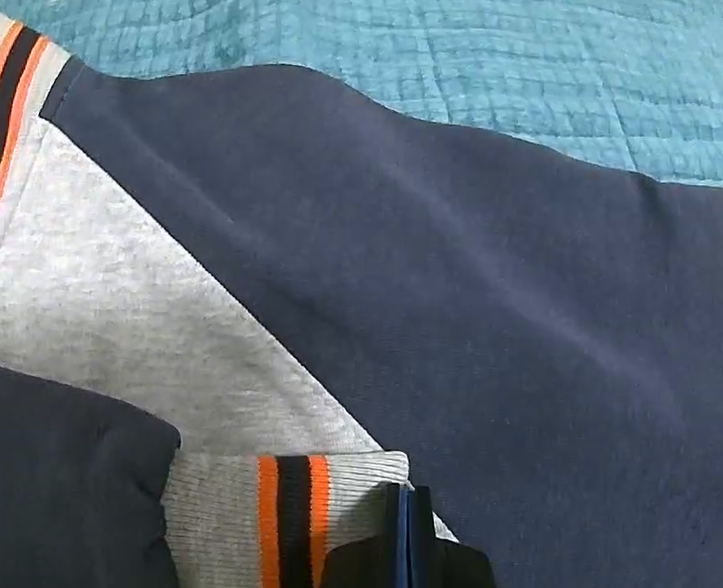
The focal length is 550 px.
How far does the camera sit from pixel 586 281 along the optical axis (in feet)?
0.444

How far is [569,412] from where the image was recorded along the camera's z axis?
119mm

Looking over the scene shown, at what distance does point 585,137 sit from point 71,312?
0.522 ft

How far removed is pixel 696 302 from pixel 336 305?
0.340 ft

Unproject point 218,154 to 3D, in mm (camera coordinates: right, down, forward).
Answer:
(-39, -39, 142)

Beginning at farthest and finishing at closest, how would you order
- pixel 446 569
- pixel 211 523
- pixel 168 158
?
pixel 168 158
pixel 211 523
pixel 446 569

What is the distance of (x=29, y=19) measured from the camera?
174 millimetres

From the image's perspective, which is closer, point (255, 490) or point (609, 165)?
point (255, 490)

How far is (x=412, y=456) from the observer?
0.116 m

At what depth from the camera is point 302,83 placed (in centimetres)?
15.4

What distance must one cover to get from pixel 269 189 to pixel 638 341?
10.4cm

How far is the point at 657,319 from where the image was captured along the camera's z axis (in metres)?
0.133

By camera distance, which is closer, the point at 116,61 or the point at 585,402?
the point at 585,402

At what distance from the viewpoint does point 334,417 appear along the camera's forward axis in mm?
117

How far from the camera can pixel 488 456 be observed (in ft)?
0.379

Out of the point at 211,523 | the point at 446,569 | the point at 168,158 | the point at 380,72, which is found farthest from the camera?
the point at 380,72

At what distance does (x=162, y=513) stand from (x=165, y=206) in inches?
3.03

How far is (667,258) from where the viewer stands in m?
0.142

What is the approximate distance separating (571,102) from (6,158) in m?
0.182

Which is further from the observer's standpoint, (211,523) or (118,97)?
(118,97)

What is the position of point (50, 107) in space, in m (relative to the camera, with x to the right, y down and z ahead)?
(-0.100, -0.063, 0.147)

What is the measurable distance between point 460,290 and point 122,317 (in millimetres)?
83

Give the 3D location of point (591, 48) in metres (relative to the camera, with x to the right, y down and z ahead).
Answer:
(0.085, -0.097, 0.181)
